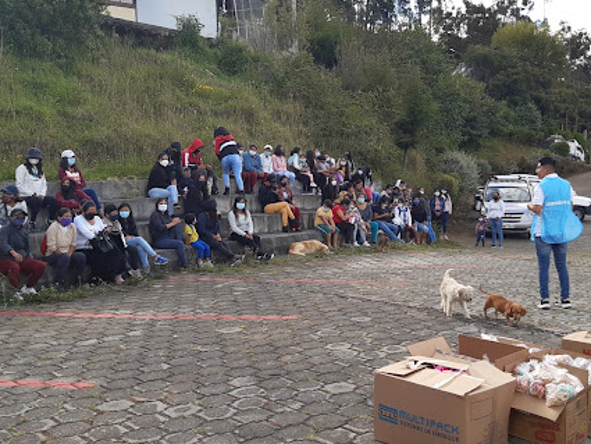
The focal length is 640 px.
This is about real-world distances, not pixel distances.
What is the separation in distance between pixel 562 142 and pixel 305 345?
41.3 metres

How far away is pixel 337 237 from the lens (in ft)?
48.6

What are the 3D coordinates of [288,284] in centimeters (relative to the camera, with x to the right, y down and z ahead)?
(-11, 98, 1013)

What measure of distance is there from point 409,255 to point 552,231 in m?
6.90

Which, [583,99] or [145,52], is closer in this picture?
[145,52]

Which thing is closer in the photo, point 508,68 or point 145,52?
point 145,52

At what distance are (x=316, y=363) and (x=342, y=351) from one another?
46 centimetres

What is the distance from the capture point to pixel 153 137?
16.4 meters

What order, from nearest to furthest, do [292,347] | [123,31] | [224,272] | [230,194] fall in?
[292,347] → [224,272] → [230,194] → [123,31]

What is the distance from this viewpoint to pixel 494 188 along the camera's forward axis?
20201mm

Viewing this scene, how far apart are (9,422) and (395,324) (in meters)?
4.08

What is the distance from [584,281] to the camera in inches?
408

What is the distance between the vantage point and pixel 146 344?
659 centimetres

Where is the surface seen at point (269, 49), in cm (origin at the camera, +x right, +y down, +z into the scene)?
(-112, -737, 2719)

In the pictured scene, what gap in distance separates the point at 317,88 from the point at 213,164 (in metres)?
8.39

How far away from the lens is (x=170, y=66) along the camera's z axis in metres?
21.6

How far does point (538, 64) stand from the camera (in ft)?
179

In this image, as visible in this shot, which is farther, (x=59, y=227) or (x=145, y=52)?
(x=145, y=52)

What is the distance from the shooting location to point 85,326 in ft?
24.6

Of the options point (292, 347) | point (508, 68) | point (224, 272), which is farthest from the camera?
point (508, 68)

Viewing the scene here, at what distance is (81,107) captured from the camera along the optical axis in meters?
16.7

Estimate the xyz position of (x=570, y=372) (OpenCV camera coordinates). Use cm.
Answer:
(178, 97, 408)

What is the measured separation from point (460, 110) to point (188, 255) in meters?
26.5
